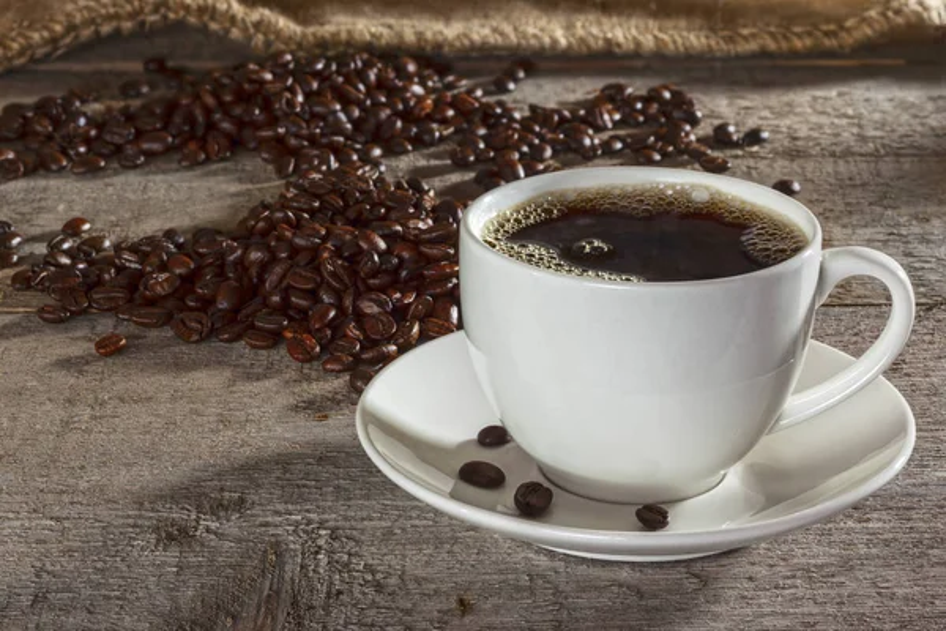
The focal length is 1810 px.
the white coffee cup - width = 8.1 cm.
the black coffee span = 8.3 cm.
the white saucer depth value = 45.3 cm.
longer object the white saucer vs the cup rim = The white saucer.
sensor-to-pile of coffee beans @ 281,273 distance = 62.9 cm.
